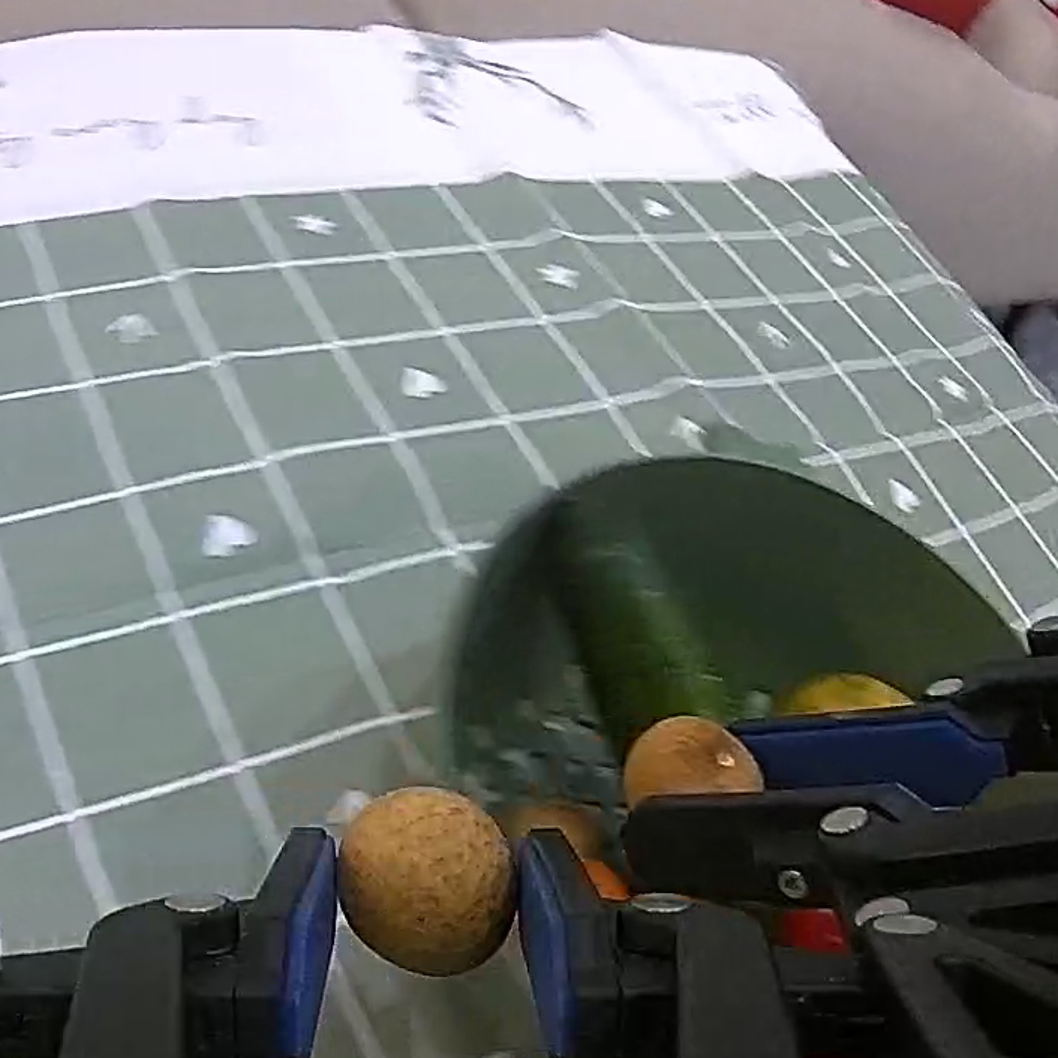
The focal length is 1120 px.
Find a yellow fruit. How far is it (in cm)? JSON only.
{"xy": [430, 899], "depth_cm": 14.5}
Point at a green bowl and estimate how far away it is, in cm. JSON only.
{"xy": [789, 582], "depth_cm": 32.1}
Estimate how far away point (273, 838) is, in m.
0.290
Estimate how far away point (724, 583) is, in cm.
31.9
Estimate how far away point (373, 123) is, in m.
0.514
